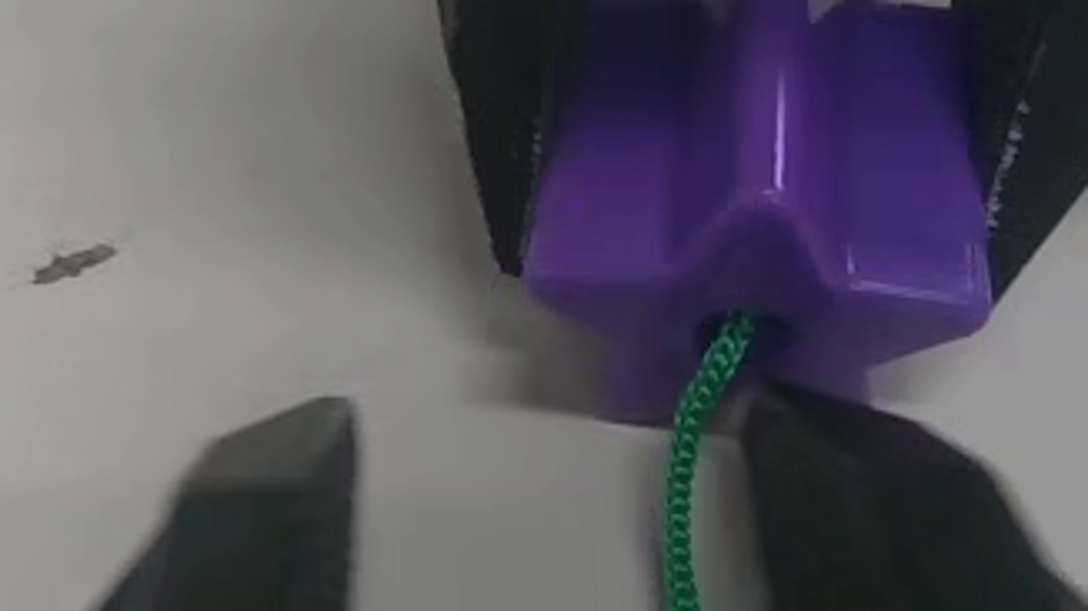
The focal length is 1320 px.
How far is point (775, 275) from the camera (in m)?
0.090
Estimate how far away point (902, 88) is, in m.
0.097
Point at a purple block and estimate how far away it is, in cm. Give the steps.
Location: (755, 151)
Endpoints: (541, 180), (966, 134)
Size in pixels = √((966 − 541)² + (180 − 134)²) = 427 px
Real size ≈ 3.1 cm
Depth = focal length × real size / size in pixels = 1320 × 3.1 / 427 = 9.6 cm
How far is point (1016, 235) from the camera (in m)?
0.094
